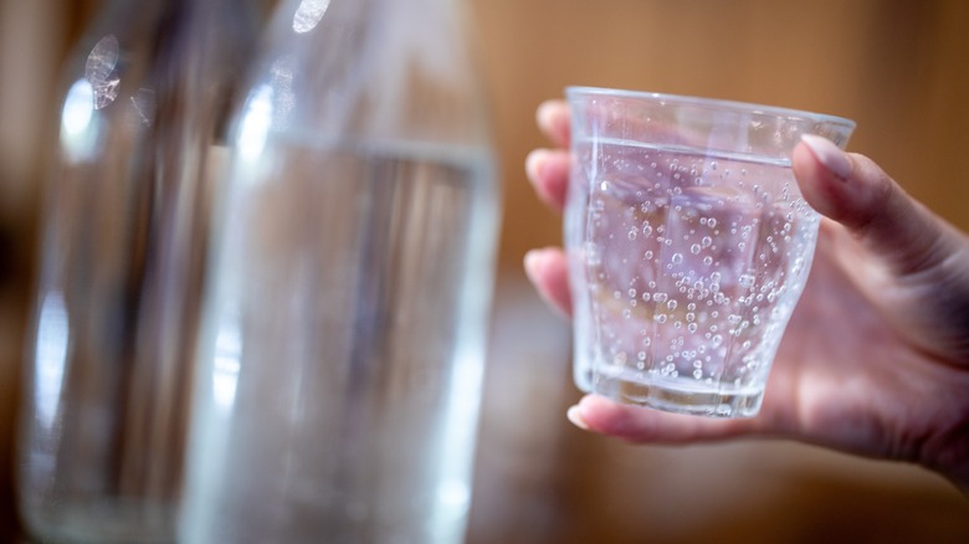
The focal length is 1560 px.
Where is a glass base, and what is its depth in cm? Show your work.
Position in the image: (681, 396)
Opposite edges: (593, 386), (759, 405)
Apparent size = √((759 - 593)² + (405 - 386)²) = 167 px
Physical size ≈ 4.8 cm
Distance from the camera = focal length × physical size / apparent size = 1560 × 4.8 / 167 = 44.8 cm
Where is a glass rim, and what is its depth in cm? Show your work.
Position in the image: (712, 103)
Opposite edges: (565, 88), (856, 123)
Apparent size = √((856 - 565)² + (123 - 88)²) = 293 px
Physical size ≈ 7.9 cm
Distance from the camera = focal length × physical size / apparent size = 1560 × 7.9 / 293 = 42.1 cm
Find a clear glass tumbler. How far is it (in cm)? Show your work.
Position in the image: (685, 245)
Opposite edges: (675, 411), (695, 98)
Apparent size = √((695 - 675)² + (411 - 98)²) = 314 px
Physical size ≈ 8.7 cm
Distance from the camera = focal length × physical size / apparent size = 1560 × 8.7 / 314 = 43.2 cm
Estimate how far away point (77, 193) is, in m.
0.61
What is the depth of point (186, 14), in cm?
61.8
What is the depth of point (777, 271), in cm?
43.6
